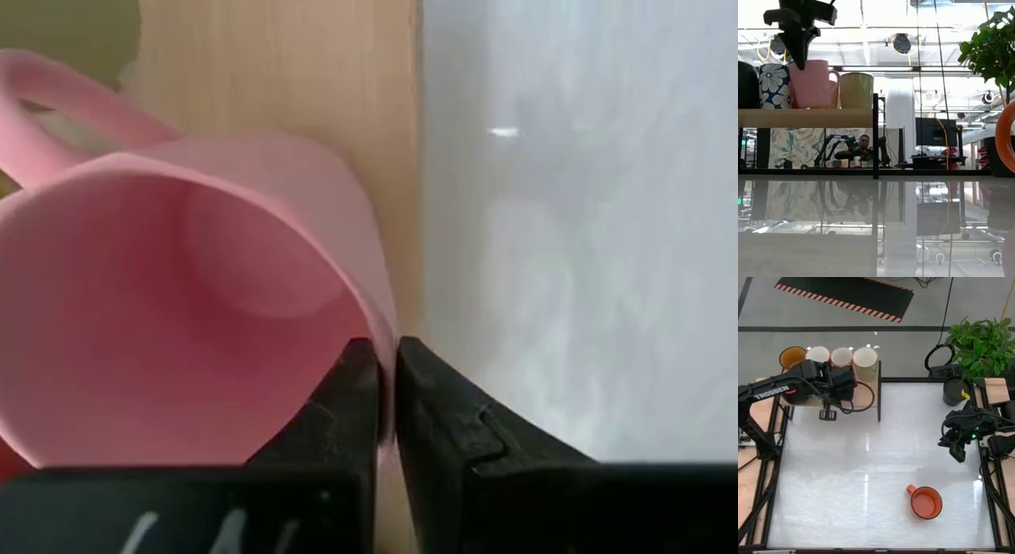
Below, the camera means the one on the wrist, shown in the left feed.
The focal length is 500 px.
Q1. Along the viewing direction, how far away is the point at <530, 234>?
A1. The photo places the point at <530, 234> at a depth of 0.314 meters.

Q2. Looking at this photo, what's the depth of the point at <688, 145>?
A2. The point at <688, 145> sits 0.277 meters from the camera.

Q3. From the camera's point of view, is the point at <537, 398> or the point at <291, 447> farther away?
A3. Depth comparison of the point at <291, 447> and the point at <537, 398>: the farther is the point at <537, 398>.

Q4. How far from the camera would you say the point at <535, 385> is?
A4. The camera depth at the point at <535, 385> is 0.338 meters.

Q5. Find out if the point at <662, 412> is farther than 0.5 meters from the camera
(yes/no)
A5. no

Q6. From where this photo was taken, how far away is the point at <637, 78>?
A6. The point at <637, 78> lies at roughly 0.276 meters from the camera.

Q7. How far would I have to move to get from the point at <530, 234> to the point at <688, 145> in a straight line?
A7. The Euclidean distance from the point at <530, 234> to the point at <688, 145> measures 0.094 meters.

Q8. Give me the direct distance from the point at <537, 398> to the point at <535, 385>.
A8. The Euclidean distance from the point at <537, 398> to the point at <535, 385> measures 0.010 meters.

